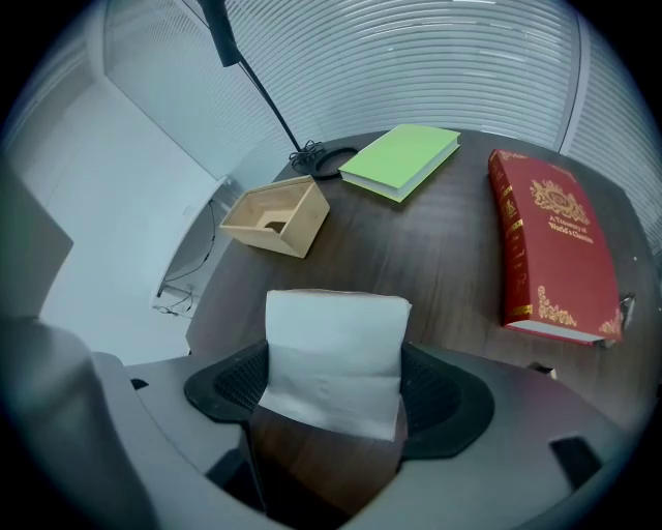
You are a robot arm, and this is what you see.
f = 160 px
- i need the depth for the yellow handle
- I don't see any yellow handle in this image.
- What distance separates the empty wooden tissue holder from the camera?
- 358 mm
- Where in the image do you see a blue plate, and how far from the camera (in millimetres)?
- I can't spot any blue plate.
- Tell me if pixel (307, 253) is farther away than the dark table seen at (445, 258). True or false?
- True
